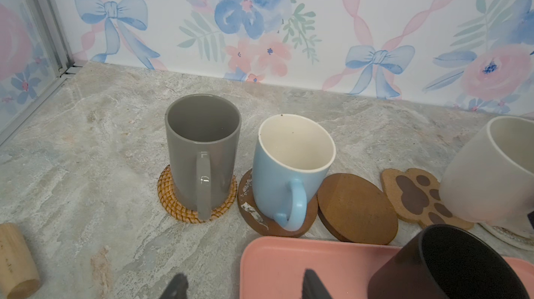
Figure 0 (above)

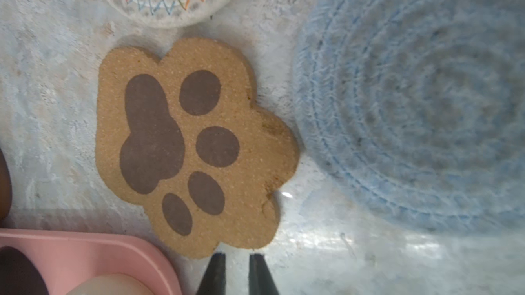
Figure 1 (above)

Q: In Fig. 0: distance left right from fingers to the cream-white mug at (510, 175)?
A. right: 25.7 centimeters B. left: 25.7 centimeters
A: A
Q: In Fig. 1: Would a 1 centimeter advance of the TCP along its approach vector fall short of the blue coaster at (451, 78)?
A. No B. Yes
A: B
